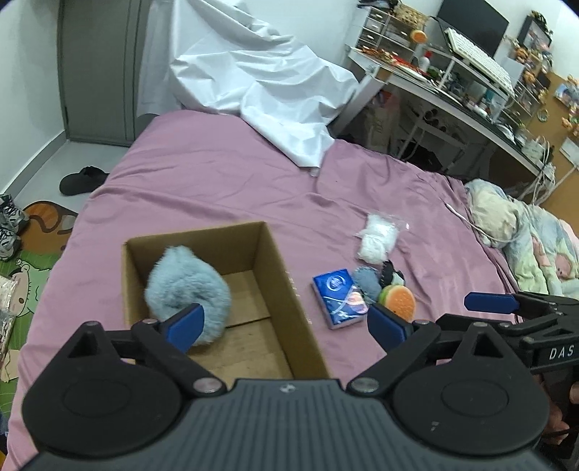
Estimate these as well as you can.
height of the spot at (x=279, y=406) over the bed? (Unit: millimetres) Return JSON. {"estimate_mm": 246}
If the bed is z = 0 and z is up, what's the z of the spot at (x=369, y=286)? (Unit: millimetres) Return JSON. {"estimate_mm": 19}
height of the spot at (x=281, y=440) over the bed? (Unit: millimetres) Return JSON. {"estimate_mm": 252}
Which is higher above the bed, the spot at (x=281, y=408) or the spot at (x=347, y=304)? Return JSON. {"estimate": "spot at (x=281, y=408)"}
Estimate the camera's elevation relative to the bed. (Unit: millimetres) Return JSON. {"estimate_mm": 306}
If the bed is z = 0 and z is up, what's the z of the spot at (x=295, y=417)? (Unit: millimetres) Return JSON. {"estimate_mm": 248}
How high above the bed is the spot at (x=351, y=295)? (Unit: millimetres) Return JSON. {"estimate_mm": 26}
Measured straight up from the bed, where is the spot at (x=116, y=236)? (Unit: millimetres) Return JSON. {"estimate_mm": 0}
